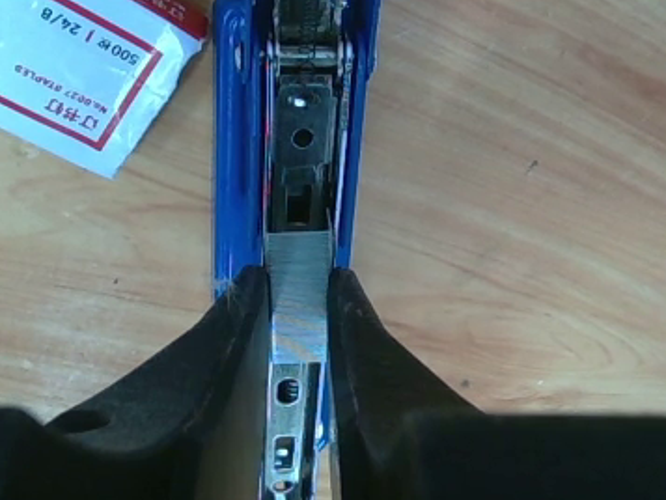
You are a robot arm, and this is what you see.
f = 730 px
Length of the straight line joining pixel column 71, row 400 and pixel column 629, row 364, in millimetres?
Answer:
Around 176 millimetres, point to point.
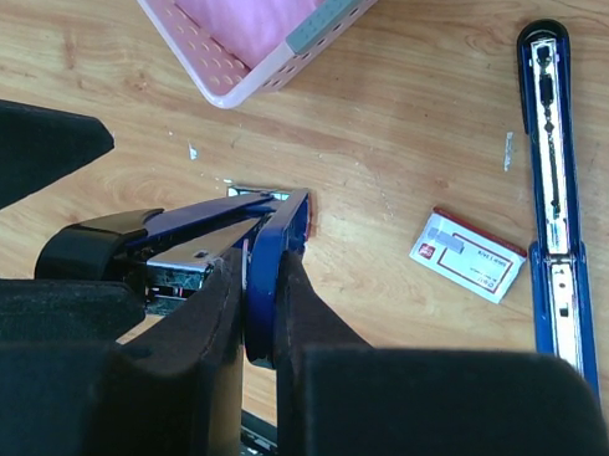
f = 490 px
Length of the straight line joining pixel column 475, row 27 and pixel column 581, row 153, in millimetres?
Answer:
Around 105 millimetres, point to point.
